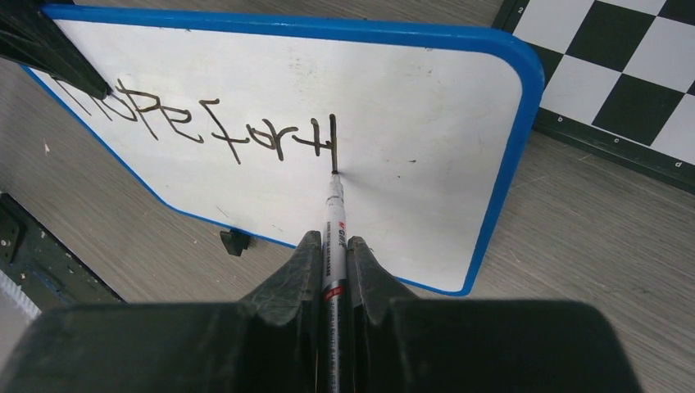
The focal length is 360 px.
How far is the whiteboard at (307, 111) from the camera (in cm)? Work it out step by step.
True size: about 23.3 cm
Endpoints: (68, 38), (512, 175)
Size in the image = sqrt((512 - 68)^2 + (175 - 38)^2) = 465 px
Distance from the camera = focal length * true size / size in the image = 360 * 23.3 / 465 = 18.0 cm
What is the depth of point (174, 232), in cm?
39.5
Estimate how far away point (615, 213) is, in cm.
24.6
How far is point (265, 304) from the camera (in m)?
0.076
